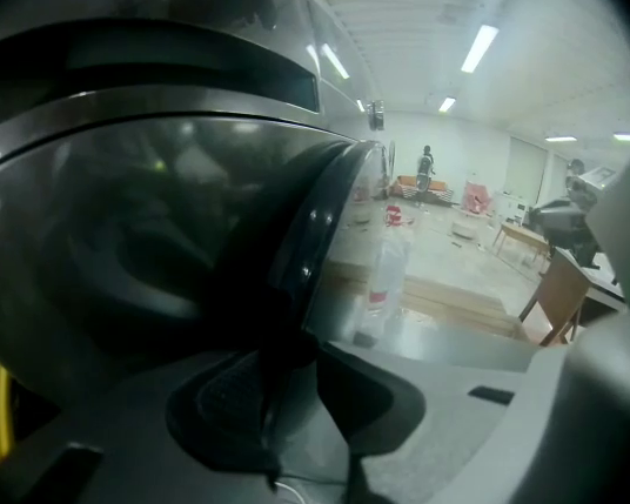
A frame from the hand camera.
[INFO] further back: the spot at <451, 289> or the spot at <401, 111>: The spot at <401, 111>.
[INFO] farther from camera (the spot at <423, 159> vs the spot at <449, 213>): The spot at <423, 159>.
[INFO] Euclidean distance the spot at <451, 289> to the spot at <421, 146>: 5.28m.
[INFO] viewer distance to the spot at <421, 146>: 4.66m.
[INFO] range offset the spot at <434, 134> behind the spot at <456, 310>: 3.26m.
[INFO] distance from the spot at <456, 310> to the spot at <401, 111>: 5.94m.
